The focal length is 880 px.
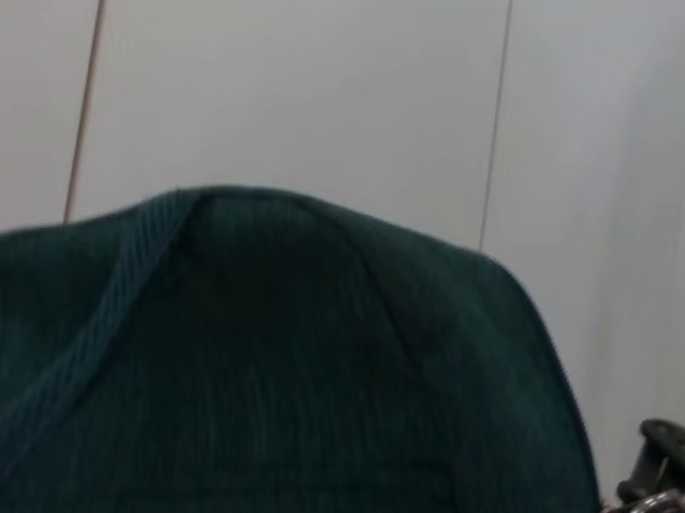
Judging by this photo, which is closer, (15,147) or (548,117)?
(15,147)

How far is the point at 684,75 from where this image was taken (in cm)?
99.0

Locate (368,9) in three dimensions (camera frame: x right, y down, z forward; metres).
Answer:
(0.019, -0.185, 0.655)

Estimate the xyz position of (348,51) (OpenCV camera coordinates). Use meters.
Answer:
(0.004, -0.151, 0.643)

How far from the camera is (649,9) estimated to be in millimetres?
932

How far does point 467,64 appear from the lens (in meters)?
0.74

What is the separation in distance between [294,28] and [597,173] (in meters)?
0.40

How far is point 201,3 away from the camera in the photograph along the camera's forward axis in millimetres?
557

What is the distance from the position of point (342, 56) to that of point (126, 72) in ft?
0.58

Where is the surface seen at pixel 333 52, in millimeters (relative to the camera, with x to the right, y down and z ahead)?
(-6, -148, 634)

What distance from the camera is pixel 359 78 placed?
2.140ft

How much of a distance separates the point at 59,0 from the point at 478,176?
381 millimetres

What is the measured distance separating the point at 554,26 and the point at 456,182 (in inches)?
7.97

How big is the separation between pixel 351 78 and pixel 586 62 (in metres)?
0.32

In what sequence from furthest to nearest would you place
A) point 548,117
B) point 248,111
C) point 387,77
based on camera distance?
1. point 548,117
2. point 387,77
3. point 248,111

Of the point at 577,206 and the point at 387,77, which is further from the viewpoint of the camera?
the point at 577,206

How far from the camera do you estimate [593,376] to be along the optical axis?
2.907 feet

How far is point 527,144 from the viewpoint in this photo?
796 mm

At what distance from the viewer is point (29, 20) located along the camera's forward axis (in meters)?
0.48

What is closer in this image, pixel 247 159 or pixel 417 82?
pixel 247 159

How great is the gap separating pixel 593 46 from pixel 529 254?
22.6 centimetres

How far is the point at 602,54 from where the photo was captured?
34.39 inches

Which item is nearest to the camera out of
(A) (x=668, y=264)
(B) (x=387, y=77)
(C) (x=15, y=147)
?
(C) (x=15, y=147)
